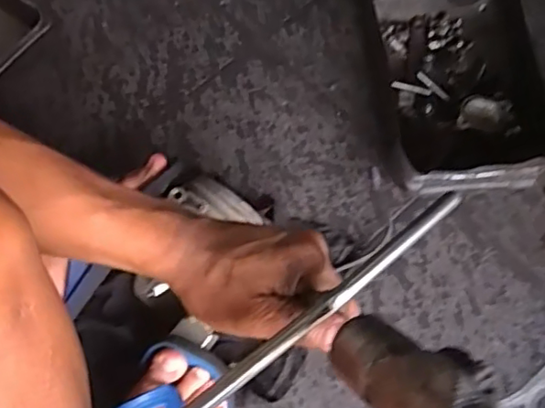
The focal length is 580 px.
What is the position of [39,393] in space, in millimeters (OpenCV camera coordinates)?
(-97, 80, 245)

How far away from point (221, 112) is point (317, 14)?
19.6 cm

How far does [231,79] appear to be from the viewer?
0.74 metres

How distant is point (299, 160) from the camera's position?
27.05 inches

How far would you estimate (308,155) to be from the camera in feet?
2.26

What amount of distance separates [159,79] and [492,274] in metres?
0.46

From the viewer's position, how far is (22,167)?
327 mm

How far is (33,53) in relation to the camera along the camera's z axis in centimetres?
78.3

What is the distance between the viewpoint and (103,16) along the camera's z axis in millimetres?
795

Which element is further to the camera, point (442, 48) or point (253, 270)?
point (442, 48)

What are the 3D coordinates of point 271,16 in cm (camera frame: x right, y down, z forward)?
(-0.1, -24.9, 77.8)

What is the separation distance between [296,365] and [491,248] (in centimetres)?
24.9

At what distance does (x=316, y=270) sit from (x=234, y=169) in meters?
0.38

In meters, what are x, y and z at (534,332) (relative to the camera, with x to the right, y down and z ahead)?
(0.270, 0.133, 0.582)

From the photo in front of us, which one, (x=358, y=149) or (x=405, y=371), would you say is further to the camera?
(x=358, y=149)

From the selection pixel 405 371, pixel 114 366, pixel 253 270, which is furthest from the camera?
pixel 114 366

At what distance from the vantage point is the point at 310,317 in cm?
29.3

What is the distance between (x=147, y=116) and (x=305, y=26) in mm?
237

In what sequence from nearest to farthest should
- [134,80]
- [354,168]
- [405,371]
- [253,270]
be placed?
[405,371] < [253,270] < [354,168] < [134,80]

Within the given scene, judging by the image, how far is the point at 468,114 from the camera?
640 millimetres

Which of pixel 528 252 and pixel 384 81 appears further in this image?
pixel 384 81

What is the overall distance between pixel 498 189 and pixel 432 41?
0.693 ft

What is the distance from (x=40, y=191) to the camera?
0.33 meters
